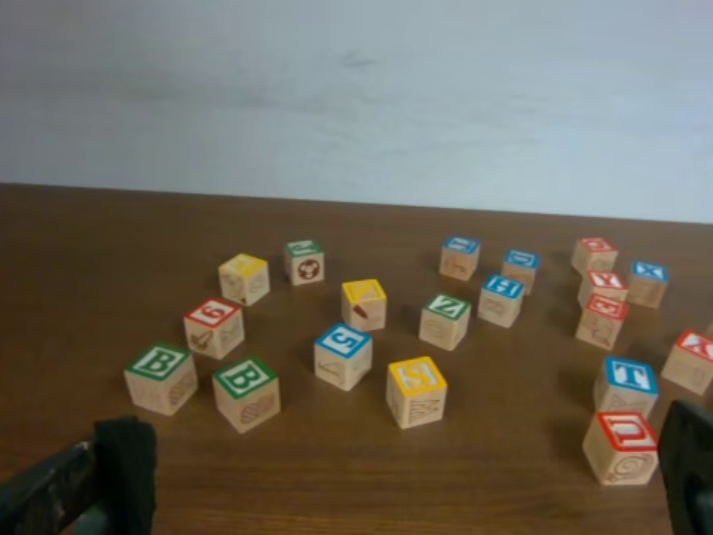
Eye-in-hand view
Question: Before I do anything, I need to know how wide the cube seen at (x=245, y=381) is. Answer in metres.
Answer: 0.04

